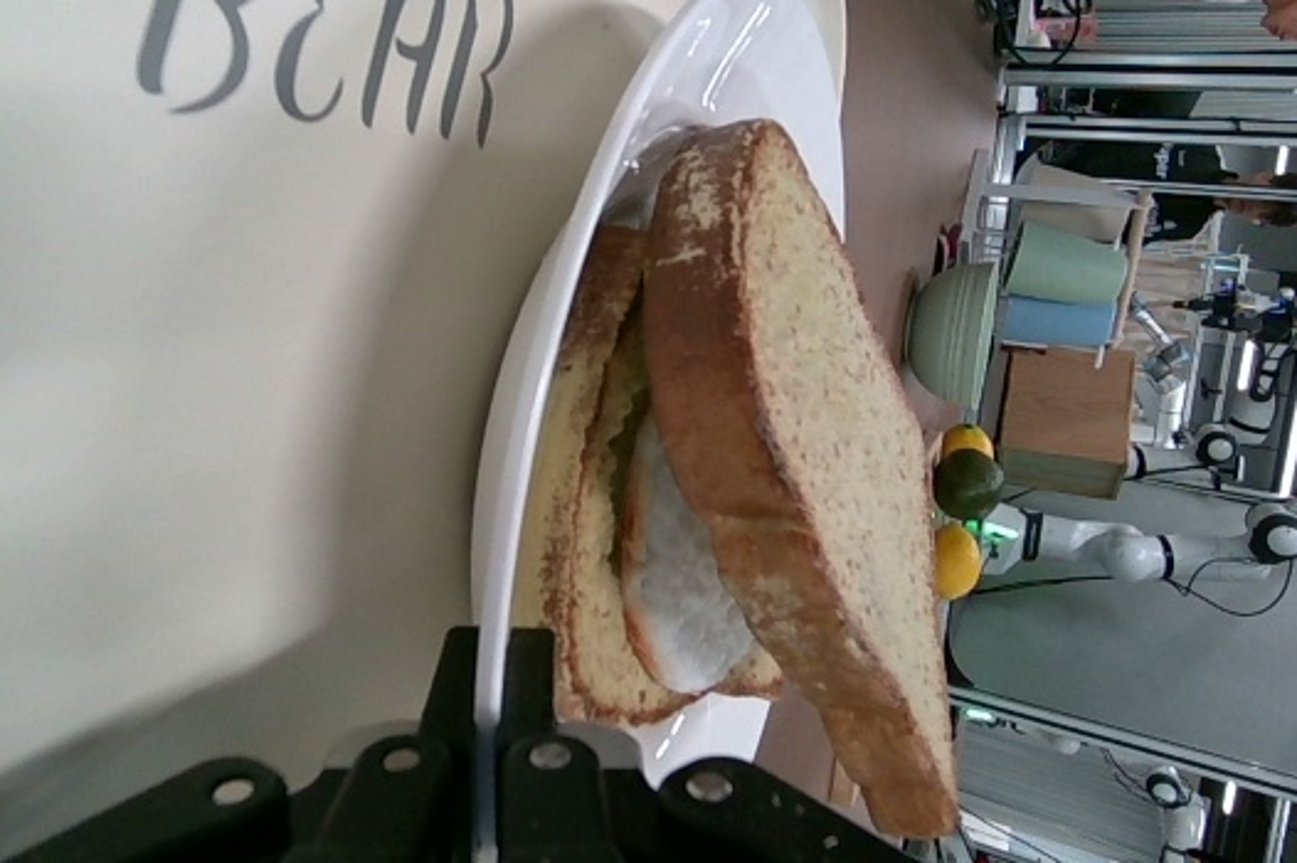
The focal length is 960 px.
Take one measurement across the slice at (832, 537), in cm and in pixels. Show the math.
Actual size ≈ 15.5 cm
Endpoints: (676, 163), (953, 825)
Apparent size = √((953 - 676)² + (825 - 163)²) = 718 px
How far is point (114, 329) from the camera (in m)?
0.111
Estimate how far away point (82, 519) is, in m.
0.111
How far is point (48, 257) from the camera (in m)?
0.103
